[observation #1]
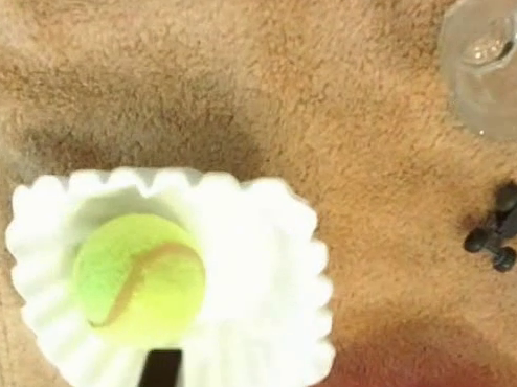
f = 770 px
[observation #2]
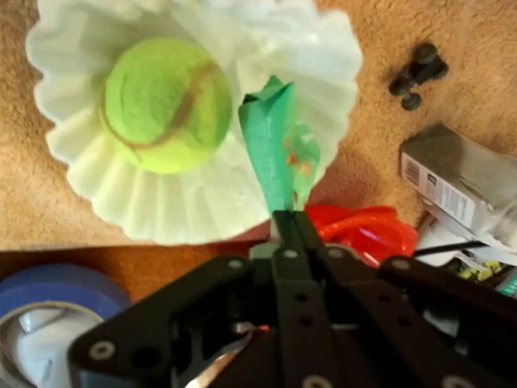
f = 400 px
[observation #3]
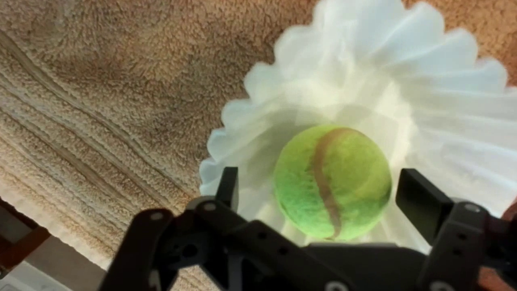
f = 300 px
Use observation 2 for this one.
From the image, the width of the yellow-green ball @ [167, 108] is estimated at 2 inches.
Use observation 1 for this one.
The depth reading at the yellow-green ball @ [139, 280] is 13 inches.
